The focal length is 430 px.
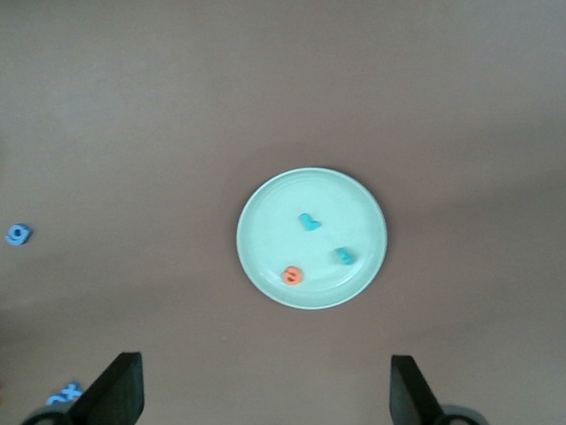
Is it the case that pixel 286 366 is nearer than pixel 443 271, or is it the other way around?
pixel 443 271

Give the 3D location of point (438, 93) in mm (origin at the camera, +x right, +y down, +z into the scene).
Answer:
(196, -150, 527)

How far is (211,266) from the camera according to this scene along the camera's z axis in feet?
2.008

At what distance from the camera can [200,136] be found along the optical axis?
56.4cm

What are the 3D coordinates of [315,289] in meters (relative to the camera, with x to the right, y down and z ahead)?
(0.046, 0.109, 0.602)

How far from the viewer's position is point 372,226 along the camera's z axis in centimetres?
56.8

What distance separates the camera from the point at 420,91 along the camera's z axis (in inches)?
20.79

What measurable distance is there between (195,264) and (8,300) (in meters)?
0.298

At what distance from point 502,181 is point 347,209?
0.687ft

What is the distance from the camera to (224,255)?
0.606 m

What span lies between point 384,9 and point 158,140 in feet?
1.085

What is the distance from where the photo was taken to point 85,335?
65.7 cm

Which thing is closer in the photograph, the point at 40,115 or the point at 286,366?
the point at 40,115

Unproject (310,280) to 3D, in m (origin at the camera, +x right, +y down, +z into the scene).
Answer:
(0.040, 0.096, 0.603)

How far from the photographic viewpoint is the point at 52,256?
626 mm

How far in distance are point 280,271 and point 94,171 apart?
11.38 inches

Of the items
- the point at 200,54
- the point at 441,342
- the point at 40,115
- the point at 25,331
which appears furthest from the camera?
the point at 25,331

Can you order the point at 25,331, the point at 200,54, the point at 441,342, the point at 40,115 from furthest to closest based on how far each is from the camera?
the point at 25,331
the point at 441,342
the point at 40,115
the point at 200,54

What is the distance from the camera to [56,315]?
25.66 inches

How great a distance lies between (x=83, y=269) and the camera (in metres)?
0.628

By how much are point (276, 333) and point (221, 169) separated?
0.256 meters

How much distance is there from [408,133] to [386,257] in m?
0.172

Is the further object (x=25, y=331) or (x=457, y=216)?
(x=25, y=331)
